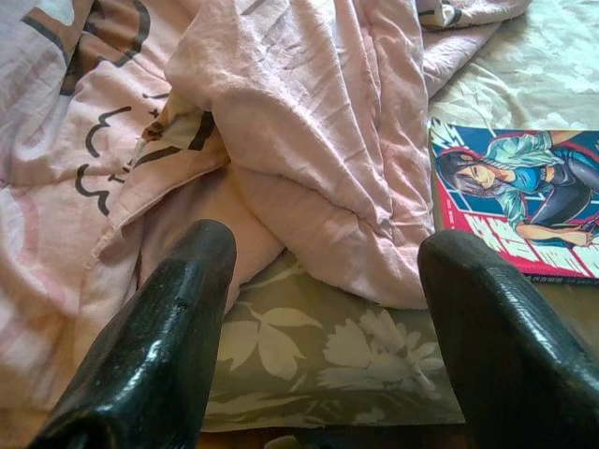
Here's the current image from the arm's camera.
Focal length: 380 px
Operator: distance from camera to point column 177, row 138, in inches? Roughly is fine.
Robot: Close to 10 inches.
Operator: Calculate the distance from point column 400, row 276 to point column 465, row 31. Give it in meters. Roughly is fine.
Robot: The distance is about 0.31 meters.
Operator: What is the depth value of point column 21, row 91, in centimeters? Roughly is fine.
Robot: About 28 centimeters.
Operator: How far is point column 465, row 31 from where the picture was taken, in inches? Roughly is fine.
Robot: Depth: 16 inches.
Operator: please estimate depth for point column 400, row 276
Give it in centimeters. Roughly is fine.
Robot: I'd estimate 24 centimeters.
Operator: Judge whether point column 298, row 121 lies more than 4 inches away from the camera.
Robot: yes
